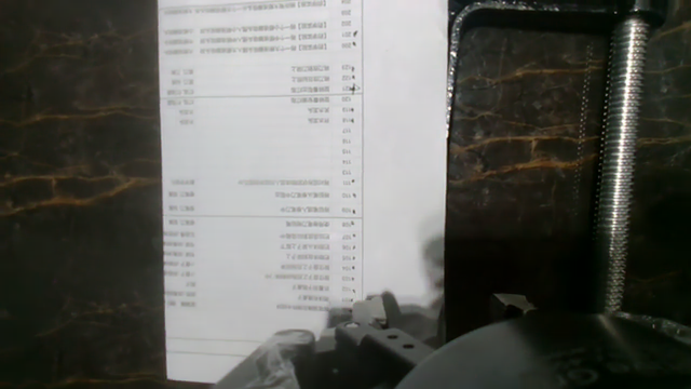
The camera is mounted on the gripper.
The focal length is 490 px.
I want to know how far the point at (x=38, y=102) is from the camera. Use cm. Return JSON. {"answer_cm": 26.8}
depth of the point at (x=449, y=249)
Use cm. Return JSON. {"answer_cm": 25.2}
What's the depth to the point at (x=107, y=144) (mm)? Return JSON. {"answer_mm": 266}
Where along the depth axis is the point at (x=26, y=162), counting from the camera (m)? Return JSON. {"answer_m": 0.271}
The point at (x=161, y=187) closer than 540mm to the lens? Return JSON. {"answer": true}
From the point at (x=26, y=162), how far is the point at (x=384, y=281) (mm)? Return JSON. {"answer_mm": 207}
